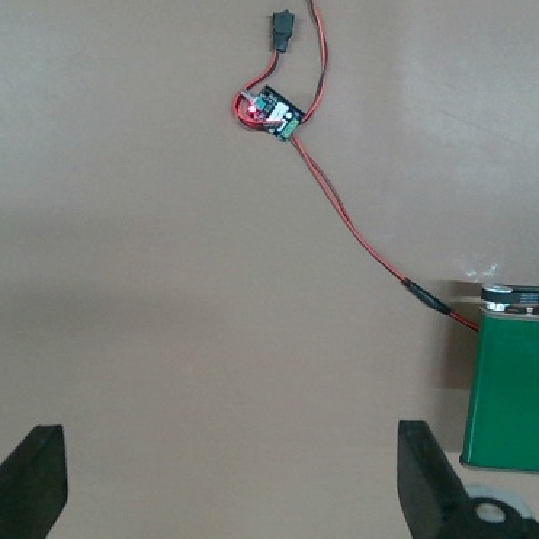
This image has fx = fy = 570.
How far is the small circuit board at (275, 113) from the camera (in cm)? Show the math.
True span ≈ 4.7 cm
Opposite edges: (256, 99), (294, 128)
Span in pixels = √((294 − 256)² + (128 − 99)²) = 48 px
Depth = focal length × true span ÷ span in pixels = 570 × 4.7 ÷ 48 = 55.8 cm
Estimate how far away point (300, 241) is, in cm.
58.2
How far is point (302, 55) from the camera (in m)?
0.56
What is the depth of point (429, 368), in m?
0.60
